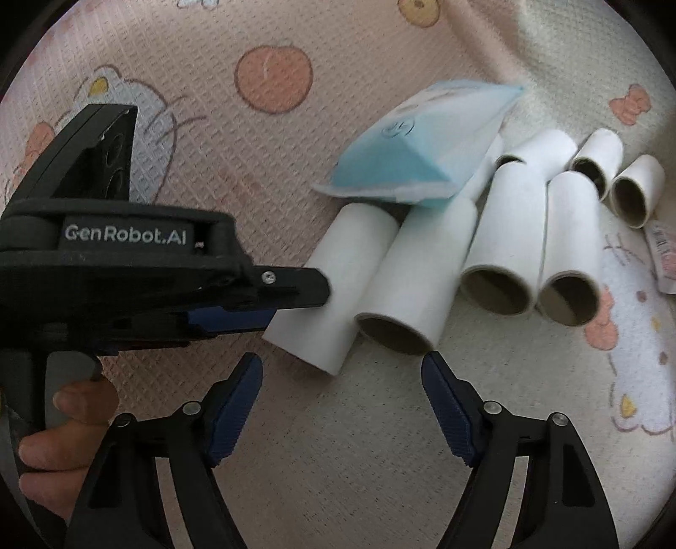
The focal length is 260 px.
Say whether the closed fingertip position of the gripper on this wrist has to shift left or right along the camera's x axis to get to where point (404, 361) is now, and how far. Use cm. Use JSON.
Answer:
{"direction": "right", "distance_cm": 3.8}

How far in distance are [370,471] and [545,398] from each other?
104 mm

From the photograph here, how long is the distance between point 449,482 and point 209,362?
17.1 cm

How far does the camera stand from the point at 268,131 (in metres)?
0.159

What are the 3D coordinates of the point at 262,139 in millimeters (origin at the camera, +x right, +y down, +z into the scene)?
(-55, -103, 160)

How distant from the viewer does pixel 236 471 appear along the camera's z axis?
5.28 inches

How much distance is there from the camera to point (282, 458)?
0.133 m

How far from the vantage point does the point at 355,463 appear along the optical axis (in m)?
0.118

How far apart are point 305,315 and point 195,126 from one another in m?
0.152

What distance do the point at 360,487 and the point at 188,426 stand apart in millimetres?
100

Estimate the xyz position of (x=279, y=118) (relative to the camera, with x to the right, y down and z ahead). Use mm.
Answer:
(-44, -120, 159)

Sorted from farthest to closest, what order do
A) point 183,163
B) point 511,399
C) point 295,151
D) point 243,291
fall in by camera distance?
point 295,151
point 183,163
point 511,399
point 243,291

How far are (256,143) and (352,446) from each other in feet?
0.673

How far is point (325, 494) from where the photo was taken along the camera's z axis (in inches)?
4.37

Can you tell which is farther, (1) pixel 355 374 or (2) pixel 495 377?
(1) pixel 355 374

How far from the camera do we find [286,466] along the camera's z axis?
0.129 metres

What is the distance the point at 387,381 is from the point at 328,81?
0.220 metres

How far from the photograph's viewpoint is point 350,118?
0.570 ft

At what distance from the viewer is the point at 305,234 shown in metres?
0.186

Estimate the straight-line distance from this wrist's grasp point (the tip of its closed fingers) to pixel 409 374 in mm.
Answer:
45

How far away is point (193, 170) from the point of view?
14.6 centimetres

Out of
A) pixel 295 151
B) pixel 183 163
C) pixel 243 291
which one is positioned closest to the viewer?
pixel 243 291

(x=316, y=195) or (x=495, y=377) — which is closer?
(x=495, y=377)

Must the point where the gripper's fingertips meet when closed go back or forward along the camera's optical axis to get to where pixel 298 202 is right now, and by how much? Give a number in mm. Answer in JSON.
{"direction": "forward", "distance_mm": 51}

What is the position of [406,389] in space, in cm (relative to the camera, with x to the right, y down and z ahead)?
(3.8, 6.0, 13.7)

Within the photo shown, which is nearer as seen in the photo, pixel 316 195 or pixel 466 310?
pixel 466 310

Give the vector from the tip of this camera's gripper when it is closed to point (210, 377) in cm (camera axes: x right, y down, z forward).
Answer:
(-9.7, 3.3, 3.6)
